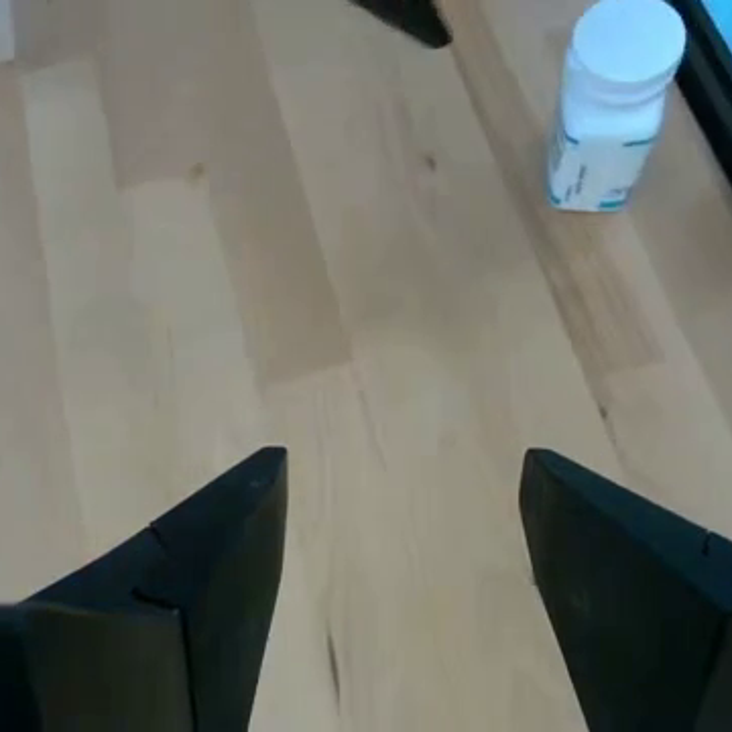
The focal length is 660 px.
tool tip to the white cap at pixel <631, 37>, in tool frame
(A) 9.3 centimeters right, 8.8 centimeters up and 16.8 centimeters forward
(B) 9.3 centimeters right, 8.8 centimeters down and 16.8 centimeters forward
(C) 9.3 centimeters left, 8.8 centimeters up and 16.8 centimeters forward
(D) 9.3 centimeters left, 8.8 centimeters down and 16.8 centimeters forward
(A) 9.3 centimeters right, 8.8 centimeters up and 16.8 centimeters forward
